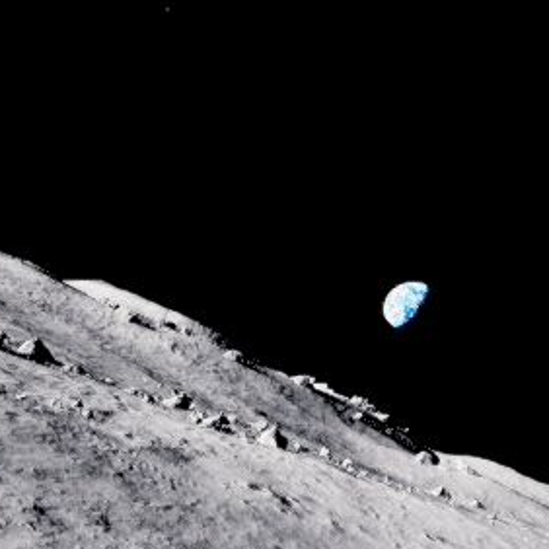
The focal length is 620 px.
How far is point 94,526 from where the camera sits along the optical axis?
32.2 feet

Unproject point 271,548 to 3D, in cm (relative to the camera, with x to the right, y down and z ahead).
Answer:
(-7, 573, 1217)

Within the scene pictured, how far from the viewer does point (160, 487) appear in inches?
559

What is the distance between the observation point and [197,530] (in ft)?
38.2

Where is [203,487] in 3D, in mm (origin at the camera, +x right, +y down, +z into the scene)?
(-1849, 5676, 15828)

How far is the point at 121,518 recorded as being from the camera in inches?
423

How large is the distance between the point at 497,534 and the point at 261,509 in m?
11.5

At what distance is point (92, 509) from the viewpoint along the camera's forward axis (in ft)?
35.1

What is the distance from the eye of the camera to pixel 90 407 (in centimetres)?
2434

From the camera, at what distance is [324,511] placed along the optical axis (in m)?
17.8

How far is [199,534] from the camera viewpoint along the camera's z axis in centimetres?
1142

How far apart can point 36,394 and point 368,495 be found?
510 inches

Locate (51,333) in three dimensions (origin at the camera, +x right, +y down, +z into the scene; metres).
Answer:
(-24.80, 7.68, 73.89)

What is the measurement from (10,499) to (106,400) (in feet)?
68.9

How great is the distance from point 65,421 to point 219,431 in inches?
613

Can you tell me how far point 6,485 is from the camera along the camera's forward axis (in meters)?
10.4
